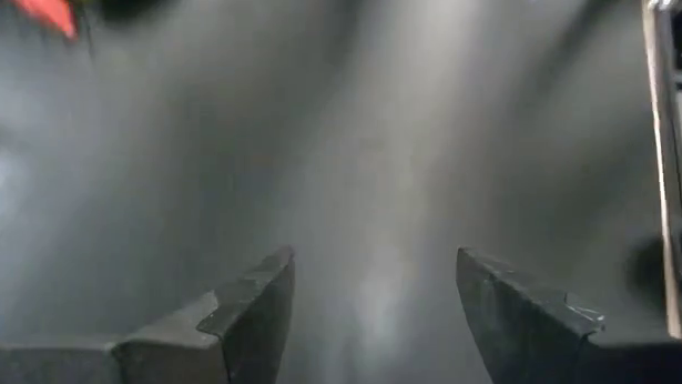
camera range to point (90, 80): 0.336 metres.
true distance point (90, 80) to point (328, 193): 0.251 metres.
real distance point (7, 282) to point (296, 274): 0.203 metres.
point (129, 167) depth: 0.296 metres.
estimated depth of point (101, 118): 0.318 metres.
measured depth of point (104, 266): 0.259 metres.
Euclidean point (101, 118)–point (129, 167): 0.062 metres.
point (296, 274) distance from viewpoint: 0.262 metres.
